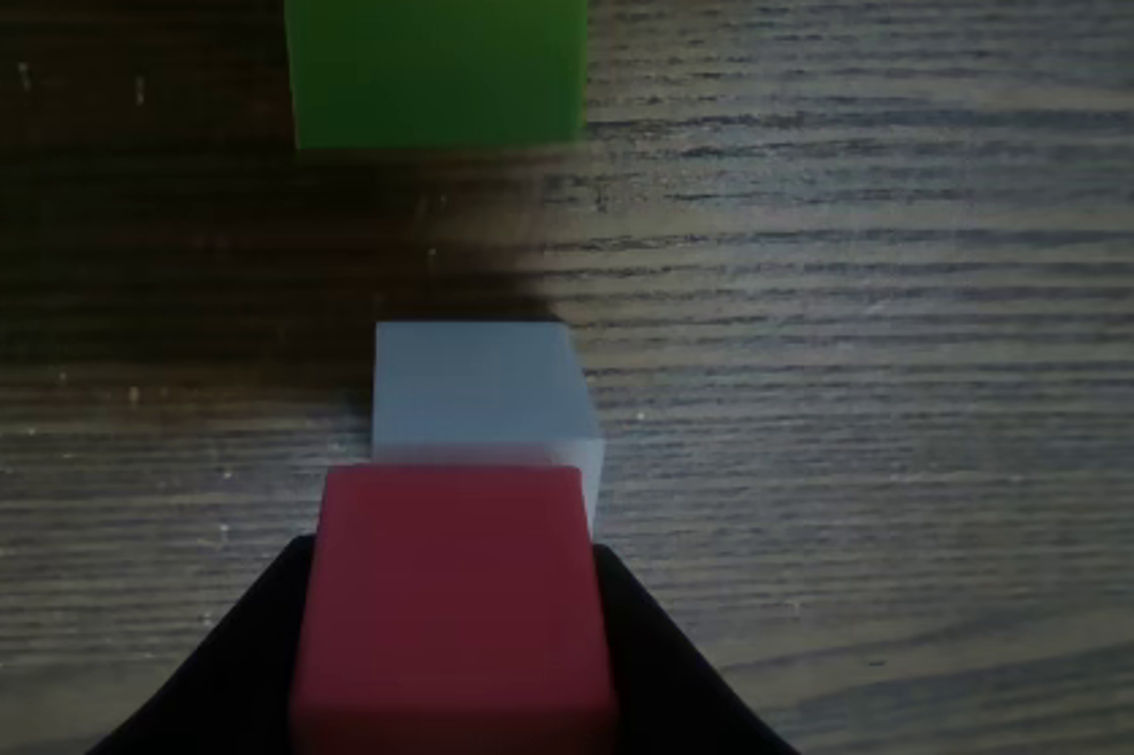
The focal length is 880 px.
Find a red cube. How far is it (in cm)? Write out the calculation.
Position in the image: (453, 642)
Edge pixels: (307, 610), (599, 610)
Span in pixels = 599 - 307 = 292 px
Physical span: about 2.6 cm
Depth = focal length * physical span / span in pixels = 880 * 2.6 / 292 = 7.8 cm
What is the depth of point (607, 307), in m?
0.120
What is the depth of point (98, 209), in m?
0.109
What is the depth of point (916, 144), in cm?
11.2
